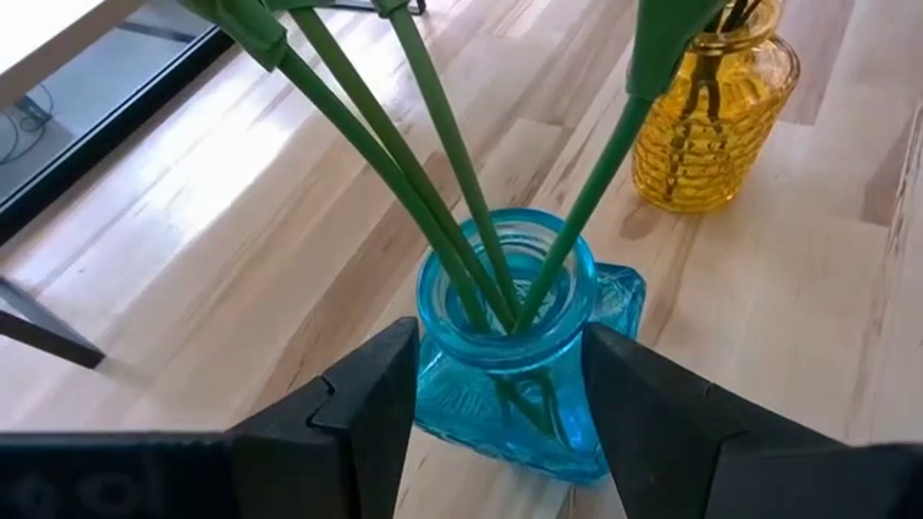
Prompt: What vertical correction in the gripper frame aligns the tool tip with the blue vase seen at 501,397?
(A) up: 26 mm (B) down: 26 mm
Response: (B)

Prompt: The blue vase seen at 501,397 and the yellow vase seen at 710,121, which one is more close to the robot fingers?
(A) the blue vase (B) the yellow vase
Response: (A)

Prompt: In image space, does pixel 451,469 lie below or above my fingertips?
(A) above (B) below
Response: (B)

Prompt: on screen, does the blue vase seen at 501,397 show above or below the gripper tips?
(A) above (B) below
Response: (B)

